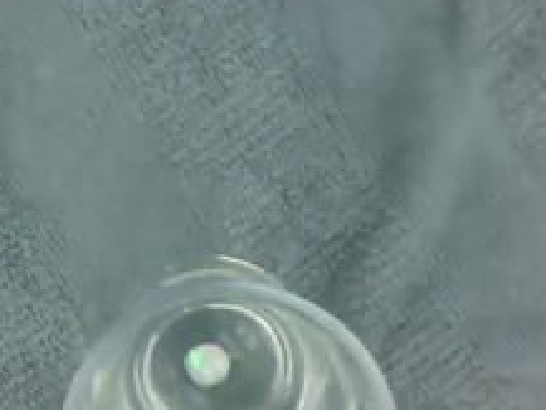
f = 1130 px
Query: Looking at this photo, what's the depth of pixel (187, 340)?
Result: 16.5 in.
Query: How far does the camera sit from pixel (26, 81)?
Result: 16.4 in.
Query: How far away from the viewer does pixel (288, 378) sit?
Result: 16.7 in.
